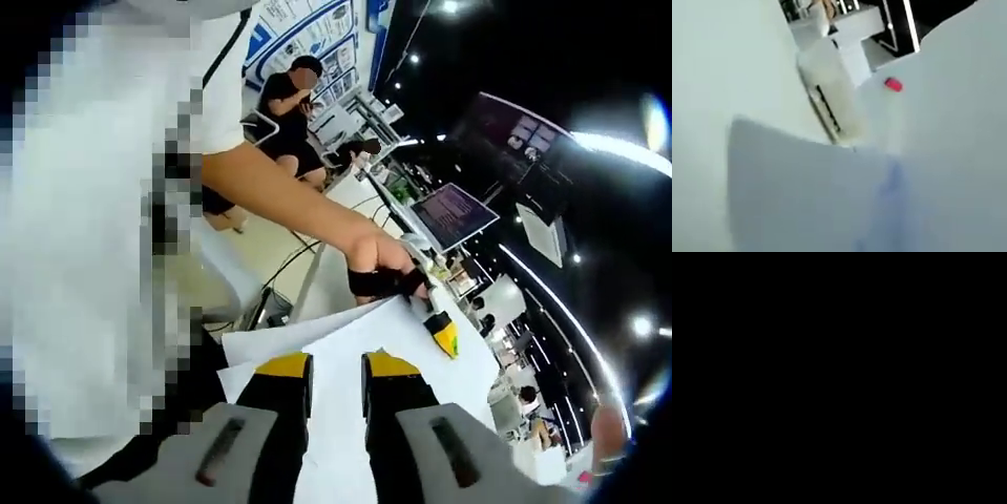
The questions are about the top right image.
**How far away from the viewer does pixel (847, 79) sit?**
Approx. 77.9 centimeters.

**At what distance from the camera does pixel (701, 129) appear?**
Approx. 15.0 centimeters.

**So how far away from us is pixel (716, 85) in this picture?**
Approx. 19.6 centimeters.

**What's the camera depth reading for pixel (718, 241)?**
Approx. 11.4 centimeters.

**the depth at pixel (710, 62)?**
Approx. 19.4 centimeters.

**how much behind pixel (790, 90) is pixel (801, 88)**
Approx. 17.1 centimeters.

